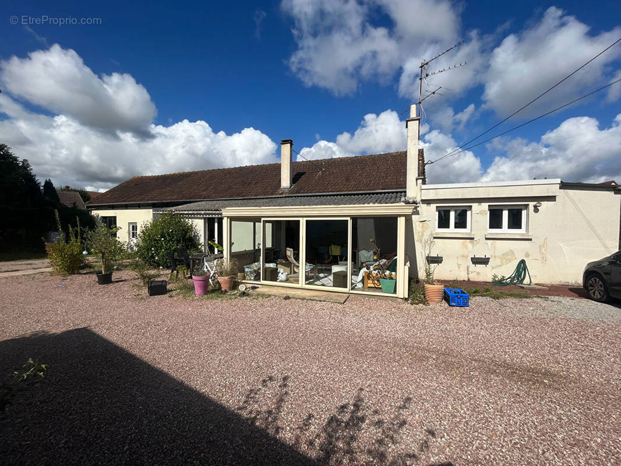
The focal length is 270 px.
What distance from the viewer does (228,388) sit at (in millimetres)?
3332

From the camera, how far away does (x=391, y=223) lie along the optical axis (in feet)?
38.1

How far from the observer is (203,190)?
16859 mm

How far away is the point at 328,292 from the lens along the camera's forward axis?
25.9 ft

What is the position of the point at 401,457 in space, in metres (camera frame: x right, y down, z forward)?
(0.80, 1.97, 2.36)

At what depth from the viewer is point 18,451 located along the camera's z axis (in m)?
2.36

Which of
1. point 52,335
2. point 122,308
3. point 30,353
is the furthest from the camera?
point 122,308

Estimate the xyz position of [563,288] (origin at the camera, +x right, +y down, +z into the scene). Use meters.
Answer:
(8.06, 1.77, 8.56)

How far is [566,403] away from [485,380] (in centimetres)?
79

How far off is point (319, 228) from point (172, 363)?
10.4m

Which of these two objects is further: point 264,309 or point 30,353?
point 264,309

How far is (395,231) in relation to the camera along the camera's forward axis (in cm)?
1169

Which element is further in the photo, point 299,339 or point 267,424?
point 299,339

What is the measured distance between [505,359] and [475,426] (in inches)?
76.6

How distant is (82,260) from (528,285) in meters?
16.5

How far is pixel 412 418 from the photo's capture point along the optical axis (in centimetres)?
282

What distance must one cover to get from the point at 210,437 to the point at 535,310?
7.52m

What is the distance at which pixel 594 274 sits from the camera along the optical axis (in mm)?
7359

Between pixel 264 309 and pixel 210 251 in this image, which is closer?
pixel 264 309

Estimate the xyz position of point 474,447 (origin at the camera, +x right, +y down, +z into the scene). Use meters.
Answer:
(1.51, 1.97, 2.47)

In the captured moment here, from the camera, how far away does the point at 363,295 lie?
7.59 m

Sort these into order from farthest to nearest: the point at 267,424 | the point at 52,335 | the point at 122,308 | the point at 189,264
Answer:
the point at 189,264, the point at 122,308, the point at 52,335, the point at 267,424

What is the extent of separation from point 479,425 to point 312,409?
5.60ft
